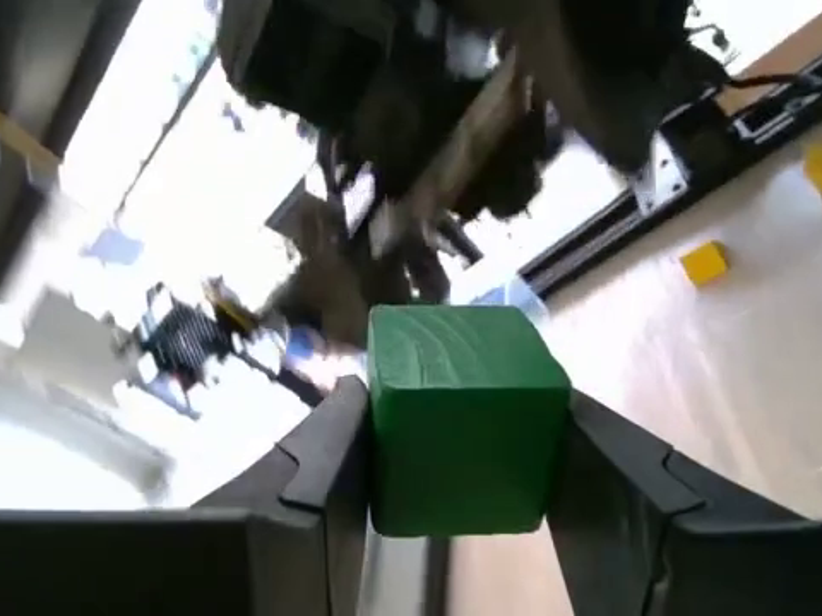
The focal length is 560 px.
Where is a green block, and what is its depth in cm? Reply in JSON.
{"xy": [471, 387], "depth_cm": 8.2}
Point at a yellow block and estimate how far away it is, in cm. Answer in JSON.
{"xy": [702, 262], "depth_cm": 47.6}
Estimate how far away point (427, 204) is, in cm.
19.5
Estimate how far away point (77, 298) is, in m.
3.67
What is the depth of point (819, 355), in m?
0.36
